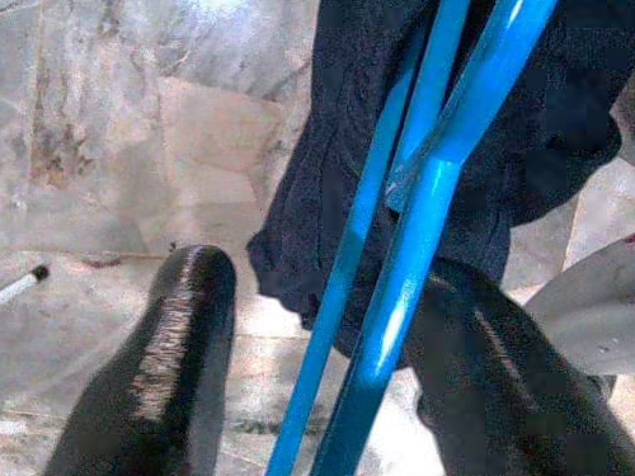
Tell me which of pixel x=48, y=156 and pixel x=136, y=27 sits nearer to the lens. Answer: The nearer one is pixel x=48, y=156.
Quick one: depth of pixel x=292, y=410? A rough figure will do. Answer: About 17 cm.
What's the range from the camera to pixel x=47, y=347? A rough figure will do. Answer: 82 cm or so.
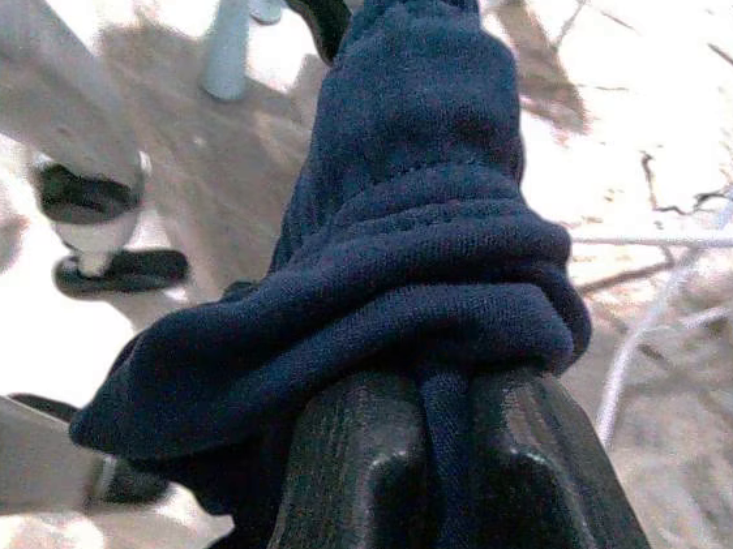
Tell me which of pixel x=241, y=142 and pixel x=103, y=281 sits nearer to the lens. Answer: The nearer one is pixel x=103, y=281.
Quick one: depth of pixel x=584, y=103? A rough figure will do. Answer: About 121 cm.
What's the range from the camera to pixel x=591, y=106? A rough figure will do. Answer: 121 cm or so.
